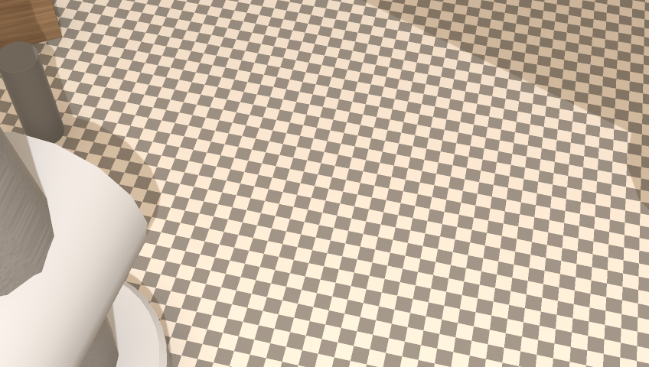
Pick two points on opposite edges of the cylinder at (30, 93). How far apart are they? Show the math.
Physical span ≈ 2.8 cm
Edge pixels: (12, 100), (50, 87)
Span in the image = √((50 - 12)² + (100 - 87)²) = 40 px
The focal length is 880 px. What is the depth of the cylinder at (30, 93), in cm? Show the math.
Distance = focal length × physical span / span in the image = 880 × 2.8 / 40 = 61.6 cm
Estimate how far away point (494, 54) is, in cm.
73.5
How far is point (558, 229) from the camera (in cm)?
63.8
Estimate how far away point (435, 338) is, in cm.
58.7
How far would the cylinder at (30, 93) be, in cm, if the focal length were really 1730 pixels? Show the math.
Distance = focal length × physical span / span in the image = 1730 × 2.8 / 40 = 121.1 cm
